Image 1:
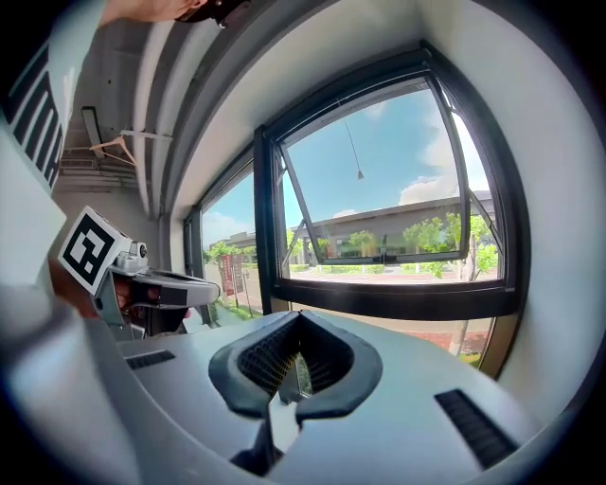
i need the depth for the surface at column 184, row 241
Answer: 88.5 inches.
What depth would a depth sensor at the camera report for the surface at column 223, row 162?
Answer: Depth: 37.5 inches.
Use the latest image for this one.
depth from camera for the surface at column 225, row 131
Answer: Roughly 25.6 inches from the viewpoint.
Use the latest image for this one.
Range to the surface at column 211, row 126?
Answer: Roughly 22.8 inches from the viewpoint.
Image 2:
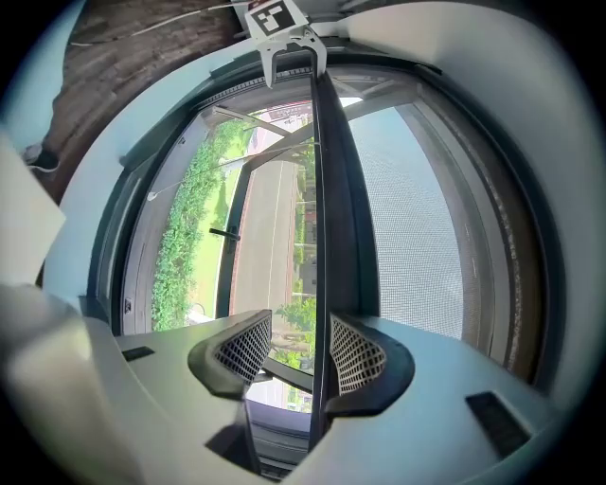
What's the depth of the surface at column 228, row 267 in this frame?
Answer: Maybe 20.5 inches.
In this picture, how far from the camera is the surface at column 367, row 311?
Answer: Depth: 4.0 inches.
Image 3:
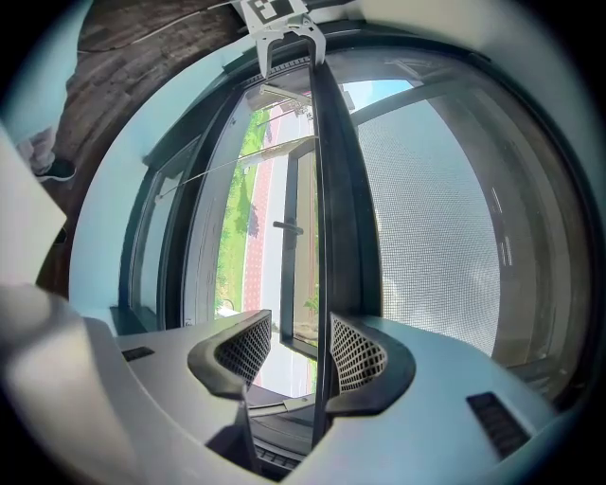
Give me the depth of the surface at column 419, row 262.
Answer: That's 8.6 inches.
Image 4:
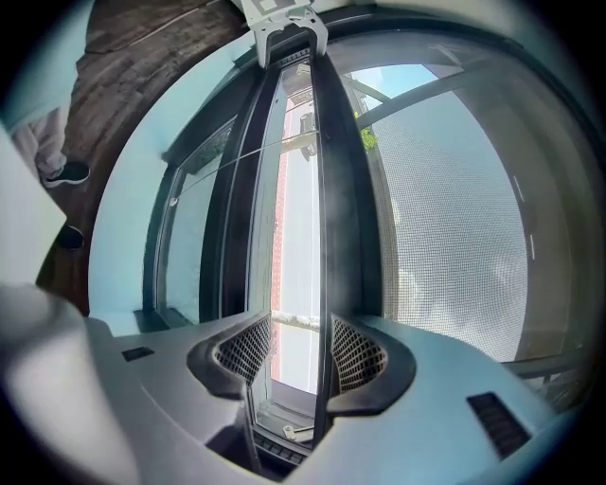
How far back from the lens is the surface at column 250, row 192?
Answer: 6.8 inches from the camera.
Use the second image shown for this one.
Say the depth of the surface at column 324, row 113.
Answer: Maybe 5.9 inches.
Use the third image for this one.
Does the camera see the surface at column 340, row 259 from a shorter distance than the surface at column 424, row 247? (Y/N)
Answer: Y
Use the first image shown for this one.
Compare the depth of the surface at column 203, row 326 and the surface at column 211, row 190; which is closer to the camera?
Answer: The surface at column 211, row 190 is closer.
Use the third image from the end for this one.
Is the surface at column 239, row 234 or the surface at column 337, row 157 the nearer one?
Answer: The surface at column 337, row 157 is in front.
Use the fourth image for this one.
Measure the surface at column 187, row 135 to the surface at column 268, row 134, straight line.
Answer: Roughly 25.7 inches.
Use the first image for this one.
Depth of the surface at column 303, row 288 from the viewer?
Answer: That's 21.6 inches.
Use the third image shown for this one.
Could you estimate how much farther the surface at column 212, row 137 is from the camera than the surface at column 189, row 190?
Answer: The surface at column 212, row 137 is 1.3 inches farther back.
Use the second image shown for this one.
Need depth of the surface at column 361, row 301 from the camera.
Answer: 4.1 inches or so.
